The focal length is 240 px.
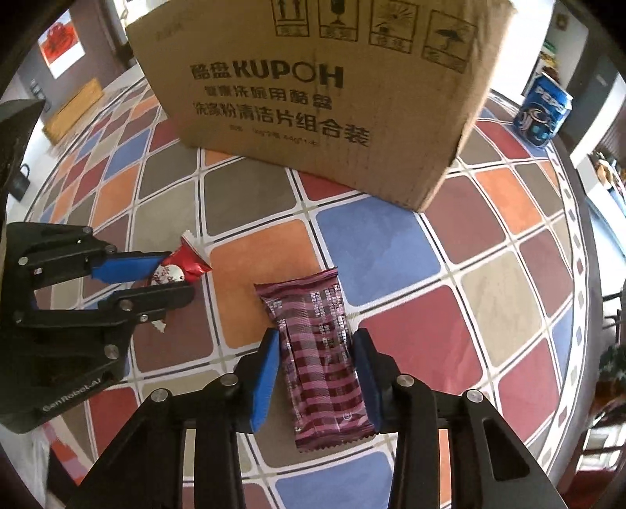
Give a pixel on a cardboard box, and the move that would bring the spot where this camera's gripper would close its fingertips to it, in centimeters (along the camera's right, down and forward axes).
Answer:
(313, 98), offset (-0.3, -12.4, -2.8)

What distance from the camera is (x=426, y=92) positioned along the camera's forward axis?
0.237 feet

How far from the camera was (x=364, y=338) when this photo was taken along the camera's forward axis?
4.08 inches

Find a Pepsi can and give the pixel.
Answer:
(544, 114)

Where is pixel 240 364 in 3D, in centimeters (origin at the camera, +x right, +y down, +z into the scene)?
(-3.0, 3.7, 8.6)

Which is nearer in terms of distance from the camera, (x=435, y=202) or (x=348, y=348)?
(x=348, y=348)

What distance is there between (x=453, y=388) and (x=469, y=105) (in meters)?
0.149

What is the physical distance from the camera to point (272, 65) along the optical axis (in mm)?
88

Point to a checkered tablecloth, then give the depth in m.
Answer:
[376, 251], 0.149 m

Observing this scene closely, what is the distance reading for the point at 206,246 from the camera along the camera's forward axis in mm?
154

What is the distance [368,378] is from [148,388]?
0.473 feet

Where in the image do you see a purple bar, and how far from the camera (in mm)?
(319, 352), 113 mm

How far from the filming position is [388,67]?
0.228 ft

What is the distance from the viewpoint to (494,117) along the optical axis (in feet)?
0.713

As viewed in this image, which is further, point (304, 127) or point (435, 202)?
point (435, 202)

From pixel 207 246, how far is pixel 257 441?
0.130 meters

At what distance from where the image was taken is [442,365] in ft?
0.398

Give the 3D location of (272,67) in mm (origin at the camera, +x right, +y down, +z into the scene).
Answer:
(-22, -102, 89)

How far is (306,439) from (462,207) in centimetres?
19.0

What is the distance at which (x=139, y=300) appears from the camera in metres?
0.096

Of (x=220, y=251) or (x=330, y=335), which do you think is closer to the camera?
(x=330, y=335)
